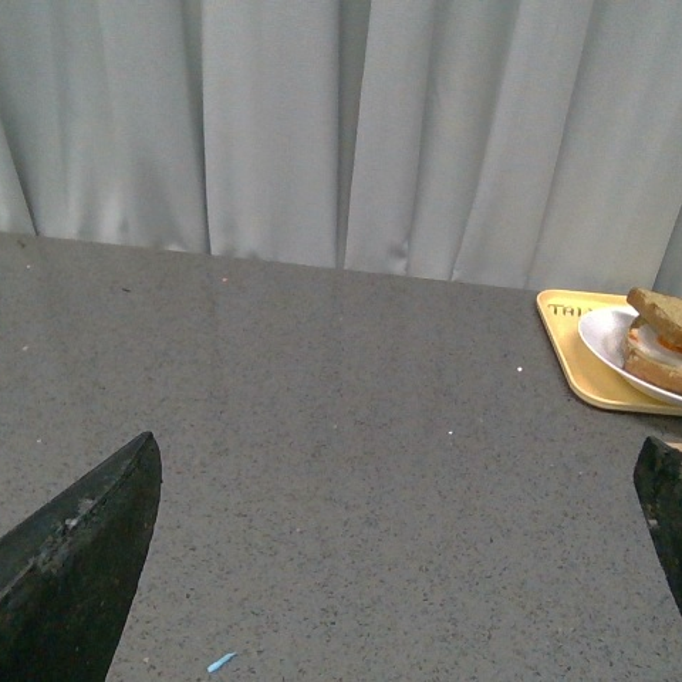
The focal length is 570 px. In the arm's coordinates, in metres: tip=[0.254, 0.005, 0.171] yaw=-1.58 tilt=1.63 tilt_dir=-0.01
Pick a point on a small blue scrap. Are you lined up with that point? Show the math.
Small blue scrap: pixel (220, 661)
Going straight down, the gripper lands: below the image
Offset right in the image ≈ -0.070 m
Offset up in the image ≈ 0.119 m
Image right, in the arm's axes = (cos(yaw), sin(yaw)) = (cos(-1.58), sin(-1.58)) = (-0.009, -1.000)
Image up, in the arm's axes = (-sin(yaw), cos(yaw)) = (1.000, -0.009)
Move = offset right * image right + offset up * image up = -0.070 * (-0.009, -1.000) + 0.119 * (1.000, -0.009) = (0.120, 0.069) m
Goal = tip + move = (0.254, 0.005) + (0.120, 0.069) = (0.374, 0.074) m
Length of the move = sqrt(0.120^2 + 0.069^2) = 0.138 m
Lined up (within 0.02 m)? 0.138 >= 0.02, so no
